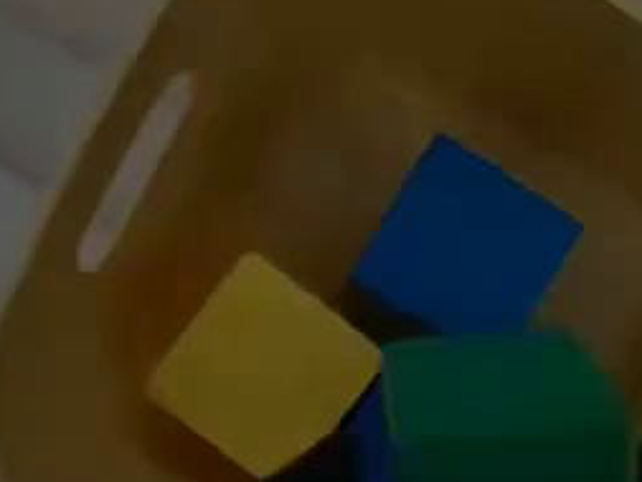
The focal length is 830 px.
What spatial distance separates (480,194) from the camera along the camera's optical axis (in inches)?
5.54

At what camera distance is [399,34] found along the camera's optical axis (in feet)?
0.476

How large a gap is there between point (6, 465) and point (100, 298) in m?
0.029

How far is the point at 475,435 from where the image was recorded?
0.103 m

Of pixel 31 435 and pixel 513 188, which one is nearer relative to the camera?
pixel 31 435

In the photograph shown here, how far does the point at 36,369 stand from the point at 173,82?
0.045 metres

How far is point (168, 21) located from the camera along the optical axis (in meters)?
0.116

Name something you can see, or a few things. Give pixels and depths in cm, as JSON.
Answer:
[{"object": "green cube", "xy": [503, 470], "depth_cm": 10.2}, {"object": "blue cube", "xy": [468, 242], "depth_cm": 14.0}]

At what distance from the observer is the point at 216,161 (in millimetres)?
153

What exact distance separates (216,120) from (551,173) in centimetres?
6.8

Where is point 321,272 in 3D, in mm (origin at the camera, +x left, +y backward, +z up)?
(0, -170, -7)

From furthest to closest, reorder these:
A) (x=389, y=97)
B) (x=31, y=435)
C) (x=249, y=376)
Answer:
(x=389, y=97)
(x=249, y=376)
(x=31, y=435)

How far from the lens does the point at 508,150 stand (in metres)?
0.165

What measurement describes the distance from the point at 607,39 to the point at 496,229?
36 mm

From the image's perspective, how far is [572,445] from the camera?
3.97 inches

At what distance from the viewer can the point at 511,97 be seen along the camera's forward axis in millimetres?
150

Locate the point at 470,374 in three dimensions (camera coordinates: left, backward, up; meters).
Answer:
(-0.022, -0.120, -0.020)

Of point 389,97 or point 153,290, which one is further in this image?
point 389,97
